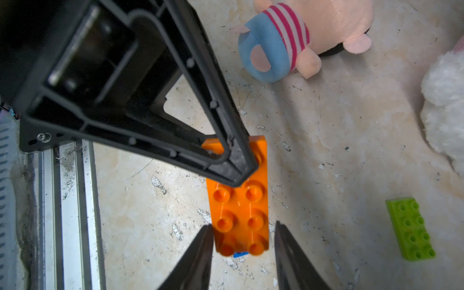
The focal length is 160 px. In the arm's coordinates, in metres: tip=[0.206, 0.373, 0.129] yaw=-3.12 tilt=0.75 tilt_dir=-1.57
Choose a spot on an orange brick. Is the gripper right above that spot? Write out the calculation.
Orange brick: at (240, 208)
Going straight down, the gripper lands at: (238, 234)
Offset right in the picture ~ 0.000 m
Offset up in the picture ~ 0.016 m
Picture right, in the arm's axes = (cos(yaw), sin(yaw)) = (cos(-3.12), sin(-3.12)) = (-1.000, -0.022)
Picture up, in the arm's axes = (-sin(yaw), cos(yaw)) = (0.022, -1.000)
Move = offset right * picture right + offset up * picture up = 0.000 * (-1.000, -0.022) + 0.016 * (0.022, -1.000) = (0.000, -0.016) m
New position = tip + move = (0.206, 0.373) + (0.000, -0.016) = (0.206, 0.357) m
Distance to move = sqrt(0.000**2 + (-0.016)**2) = 0.016 m
Lined up (within 0.02 m)? 0.016 < 0.02, so yes
